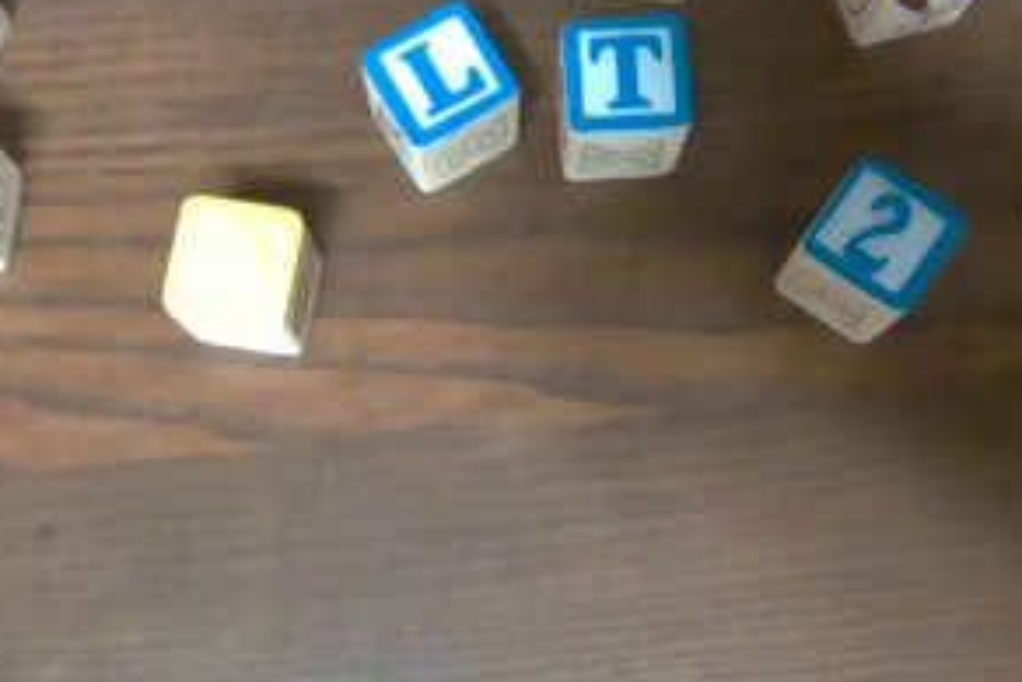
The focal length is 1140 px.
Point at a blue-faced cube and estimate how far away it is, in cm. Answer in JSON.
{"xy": [435, 75], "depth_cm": 27.9}
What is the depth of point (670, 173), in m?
0.304
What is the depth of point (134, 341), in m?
0.301
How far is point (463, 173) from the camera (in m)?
0.304
